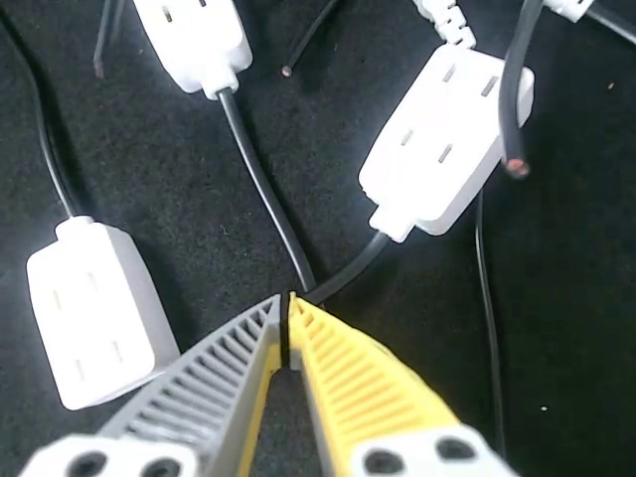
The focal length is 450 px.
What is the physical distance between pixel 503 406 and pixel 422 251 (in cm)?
5.0

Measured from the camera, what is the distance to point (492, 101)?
4.74 inches

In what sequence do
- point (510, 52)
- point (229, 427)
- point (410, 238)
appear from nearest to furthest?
1. point (229, 427)
2. point (510, 52)
3. point (410, 238)

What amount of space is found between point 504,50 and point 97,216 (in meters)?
0.14

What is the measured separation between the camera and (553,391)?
131mm

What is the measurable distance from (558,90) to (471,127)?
0.153 ft

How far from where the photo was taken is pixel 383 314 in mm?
139

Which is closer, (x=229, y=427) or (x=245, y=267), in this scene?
(x=229, y=427)

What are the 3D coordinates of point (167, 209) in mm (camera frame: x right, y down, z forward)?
(-46, -8, 150)

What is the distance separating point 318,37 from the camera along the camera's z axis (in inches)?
6.12

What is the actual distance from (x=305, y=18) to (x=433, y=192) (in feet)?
0.26

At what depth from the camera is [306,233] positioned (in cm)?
14.5

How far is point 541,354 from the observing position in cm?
13.3

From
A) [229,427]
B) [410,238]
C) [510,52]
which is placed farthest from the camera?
[410,238]

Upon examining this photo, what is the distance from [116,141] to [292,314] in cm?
8.9

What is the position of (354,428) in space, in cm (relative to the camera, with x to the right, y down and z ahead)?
(0.8, 3.5, 8.1)

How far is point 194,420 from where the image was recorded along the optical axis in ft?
0.27

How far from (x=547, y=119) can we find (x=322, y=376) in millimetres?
110

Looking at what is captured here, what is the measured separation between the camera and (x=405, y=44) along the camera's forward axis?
0.15 m

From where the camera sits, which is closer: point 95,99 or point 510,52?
point 510,52

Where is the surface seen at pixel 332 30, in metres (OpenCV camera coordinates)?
(0.009, -0.069, 0.155)

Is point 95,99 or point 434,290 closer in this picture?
point 434,290

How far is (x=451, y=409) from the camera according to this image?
5.24 inches
